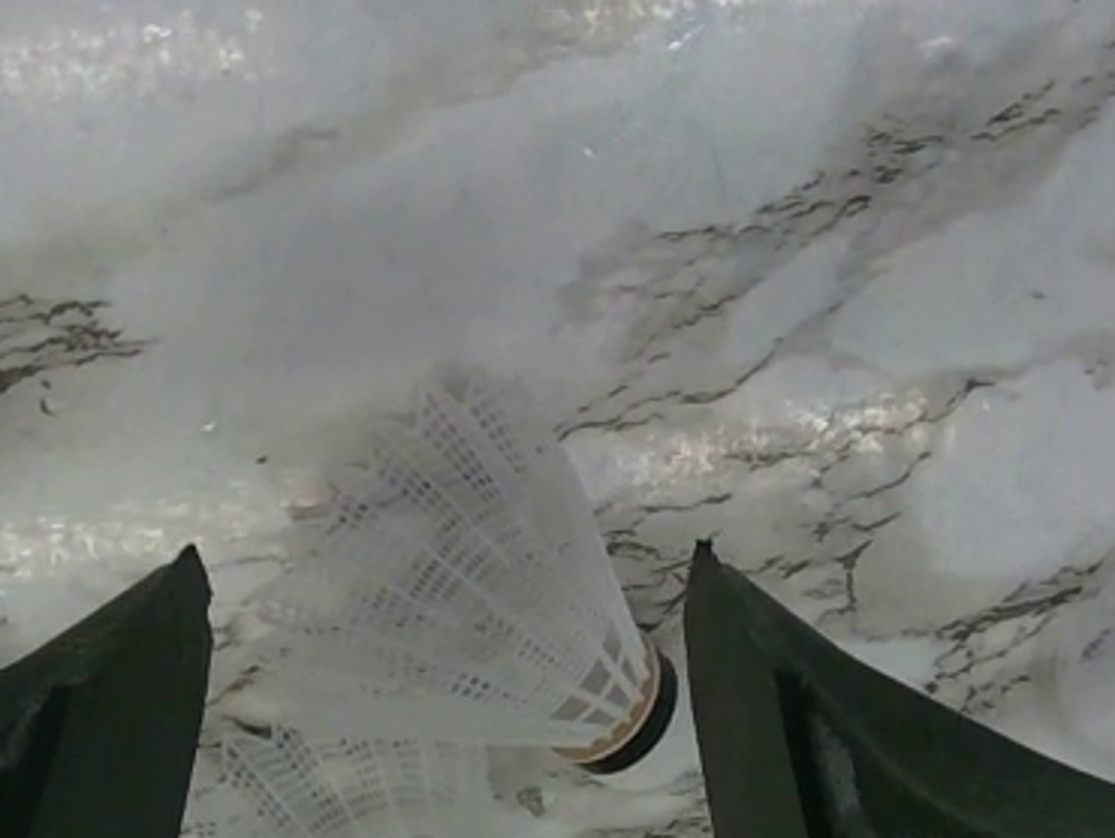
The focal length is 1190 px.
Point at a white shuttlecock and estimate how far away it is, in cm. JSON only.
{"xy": [402, 601], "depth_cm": 21.8}
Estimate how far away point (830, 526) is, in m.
0.223
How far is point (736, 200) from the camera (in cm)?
20.1
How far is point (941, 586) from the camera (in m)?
0.229
